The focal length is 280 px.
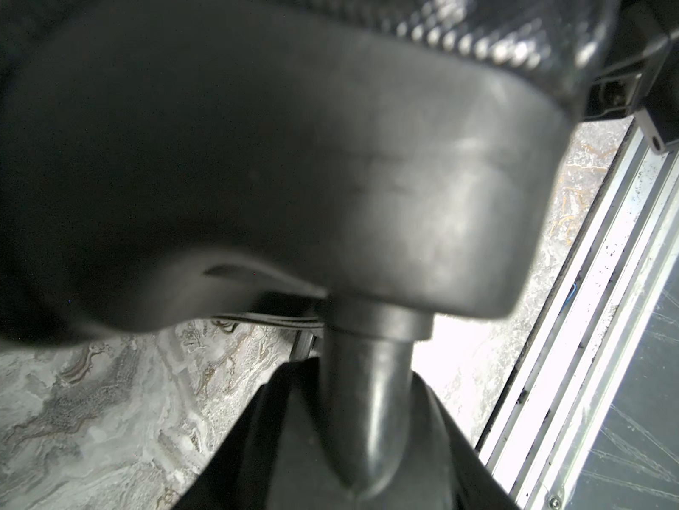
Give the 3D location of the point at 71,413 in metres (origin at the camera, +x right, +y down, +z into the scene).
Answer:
(-0.220, 0.122, 0.247)

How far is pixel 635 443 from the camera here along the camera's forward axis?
26.1 centimetres

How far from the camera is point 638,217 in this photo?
272mm

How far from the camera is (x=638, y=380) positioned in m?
0.264

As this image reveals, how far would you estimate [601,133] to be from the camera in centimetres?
26.8

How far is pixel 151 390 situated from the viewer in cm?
24.9

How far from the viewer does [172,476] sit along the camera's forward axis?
248 millimetres

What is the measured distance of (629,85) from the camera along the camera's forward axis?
129 millimetres

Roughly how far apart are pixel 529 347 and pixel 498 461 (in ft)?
0.333

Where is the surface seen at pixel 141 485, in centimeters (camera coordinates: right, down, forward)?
(-16.4, 17.8, 24.8)

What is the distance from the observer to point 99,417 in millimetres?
247

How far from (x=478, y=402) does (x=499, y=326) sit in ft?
0.221

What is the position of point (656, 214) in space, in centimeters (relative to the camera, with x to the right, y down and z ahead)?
(31.9, -3.8, 27.2)

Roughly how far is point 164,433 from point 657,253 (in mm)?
484

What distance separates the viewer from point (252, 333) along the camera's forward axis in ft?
0.825

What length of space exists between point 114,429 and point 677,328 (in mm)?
522

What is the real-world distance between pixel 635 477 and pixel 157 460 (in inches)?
16.89

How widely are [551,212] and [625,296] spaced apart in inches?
4.20
